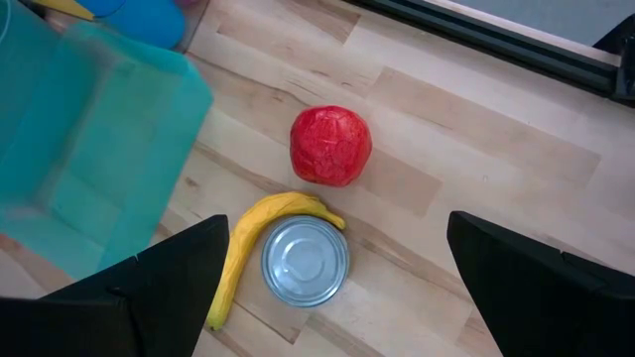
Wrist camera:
**From where this photo was taken, how far away is the banana? [mm] Number only.**
323

**how wide would u say the can is
[mm] Number only.**
84

**Width across the red fruit, please. [mm] Number only.**
72

**distance from the can @ (305, 249) to the banana @ (285, 203)? [mm] Number only.**
49

